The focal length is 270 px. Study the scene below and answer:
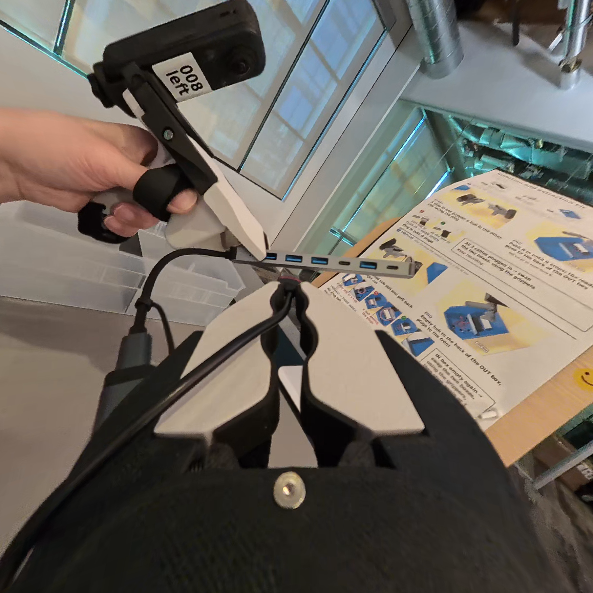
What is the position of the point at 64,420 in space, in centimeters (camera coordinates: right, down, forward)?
(-20.8, 11.2, 24.1)

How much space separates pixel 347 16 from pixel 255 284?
333.8 cm

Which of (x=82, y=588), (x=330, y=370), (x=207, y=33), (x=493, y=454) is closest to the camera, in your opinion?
(x=82, y=588)

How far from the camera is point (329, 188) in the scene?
3.357m

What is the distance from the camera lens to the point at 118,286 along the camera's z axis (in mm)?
350

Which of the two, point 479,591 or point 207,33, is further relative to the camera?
point 207,33

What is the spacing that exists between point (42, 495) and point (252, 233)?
0.245 m

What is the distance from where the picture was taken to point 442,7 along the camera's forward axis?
2284 mm

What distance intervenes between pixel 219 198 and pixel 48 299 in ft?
0.977

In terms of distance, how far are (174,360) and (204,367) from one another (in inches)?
0.48

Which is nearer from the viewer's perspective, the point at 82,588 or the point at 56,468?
the point at 82,588

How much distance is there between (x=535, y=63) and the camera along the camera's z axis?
7.597ft

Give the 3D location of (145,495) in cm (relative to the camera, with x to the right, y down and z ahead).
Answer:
(-2.8, 3.6, 4.9)

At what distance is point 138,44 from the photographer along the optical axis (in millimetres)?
187

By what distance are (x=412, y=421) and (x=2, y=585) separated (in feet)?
0.265

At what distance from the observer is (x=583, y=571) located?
2.012 metres

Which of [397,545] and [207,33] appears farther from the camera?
[207,33]

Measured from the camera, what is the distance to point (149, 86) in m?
0.168

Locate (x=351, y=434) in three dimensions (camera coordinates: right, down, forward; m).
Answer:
(0.013, 0.033, 0.065)

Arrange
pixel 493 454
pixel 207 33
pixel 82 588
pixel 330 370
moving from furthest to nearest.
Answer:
pixel 207 33
pixel 330 370
pixel 493 454
pixel 82 588

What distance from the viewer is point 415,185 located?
4.900 m

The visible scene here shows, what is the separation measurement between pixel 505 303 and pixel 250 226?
333mm

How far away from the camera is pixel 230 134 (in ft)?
8.986
